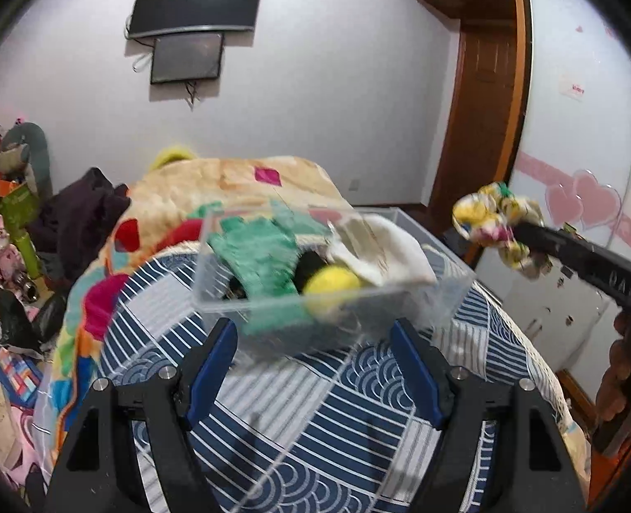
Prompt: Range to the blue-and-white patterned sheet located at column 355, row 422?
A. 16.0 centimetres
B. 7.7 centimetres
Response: A

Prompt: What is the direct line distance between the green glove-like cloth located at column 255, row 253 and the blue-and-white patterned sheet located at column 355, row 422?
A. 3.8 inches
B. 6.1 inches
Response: B

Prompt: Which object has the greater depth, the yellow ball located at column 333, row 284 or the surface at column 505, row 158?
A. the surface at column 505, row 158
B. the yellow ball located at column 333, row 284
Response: A

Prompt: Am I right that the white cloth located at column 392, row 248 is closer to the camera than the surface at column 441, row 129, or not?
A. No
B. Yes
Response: B

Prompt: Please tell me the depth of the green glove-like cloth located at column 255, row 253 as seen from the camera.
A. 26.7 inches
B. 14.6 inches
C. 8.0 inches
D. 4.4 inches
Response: C

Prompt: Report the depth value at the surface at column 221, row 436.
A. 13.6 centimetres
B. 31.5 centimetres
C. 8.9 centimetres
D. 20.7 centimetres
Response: A

